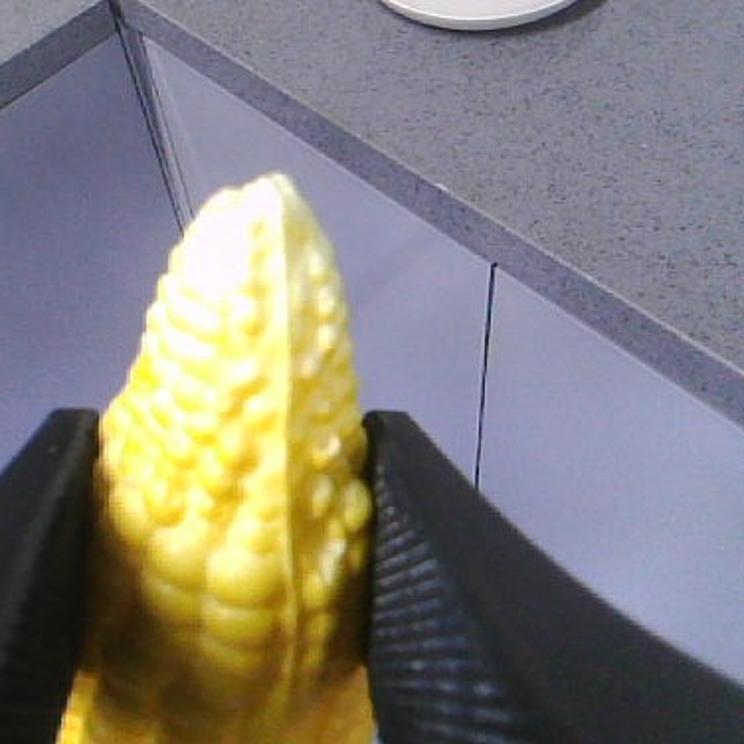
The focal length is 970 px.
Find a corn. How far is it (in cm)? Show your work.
Location: (230, 541)
Endpoints: (99, 459), (363, 459)
Size in the image = 363 - 99 = 264 px
Actual size ≈ 2.9 cm
Distance = focal length × actual size / size in the image = 970 × 2.9 / 264 = 10.7 cm
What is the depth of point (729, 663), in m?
0.745
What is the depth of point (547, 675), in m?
0.067
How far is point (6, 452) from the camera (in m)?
1.106
